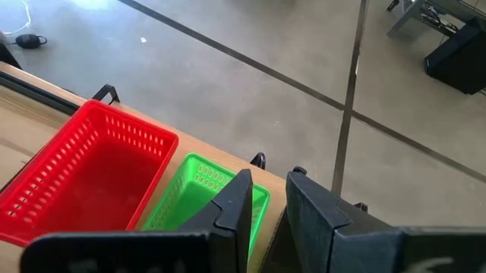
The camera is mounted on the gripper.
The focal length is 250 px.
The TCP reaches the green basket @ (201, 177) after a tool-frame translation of 7.2 cm to the left, 11.1 cm down and 19.3 cm forward.
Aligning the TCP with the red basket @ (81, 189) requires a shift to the left.
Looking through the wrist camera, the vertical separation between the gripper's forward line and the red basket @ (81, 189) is 10.8 cm down.
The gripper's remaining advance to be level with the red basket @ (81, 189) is 16.0 cm.
